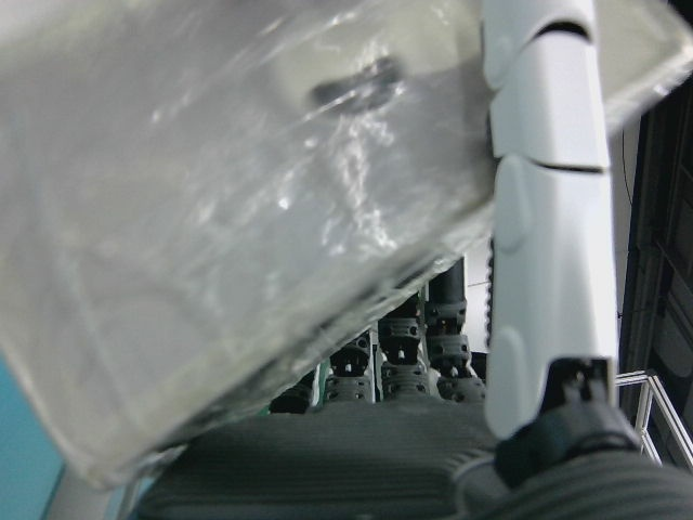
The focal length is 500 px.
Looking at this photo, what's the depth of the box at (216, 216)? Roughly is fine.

5 in.

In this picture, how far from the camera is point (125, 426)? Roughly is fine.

4 in.

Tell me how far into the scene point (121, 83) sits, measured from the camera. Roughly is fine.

6 in.

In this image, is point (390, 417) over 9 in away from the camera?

No.

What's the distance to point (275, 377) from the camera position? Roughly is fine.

5 in.

